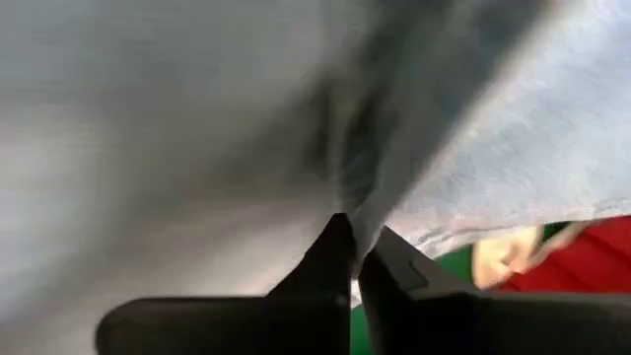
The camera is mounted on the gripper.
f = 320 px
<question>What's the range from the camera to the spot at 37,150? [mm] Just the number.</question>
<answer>83</answer>
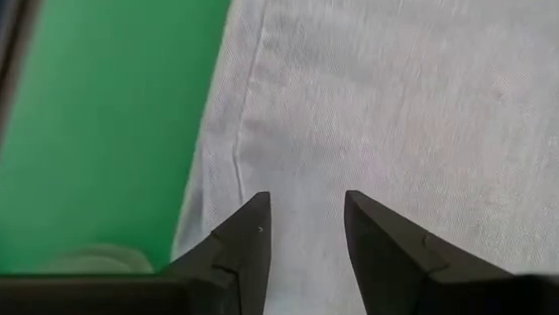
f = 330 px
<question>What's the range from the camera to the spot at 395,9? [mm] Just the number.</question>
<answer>186</answer>
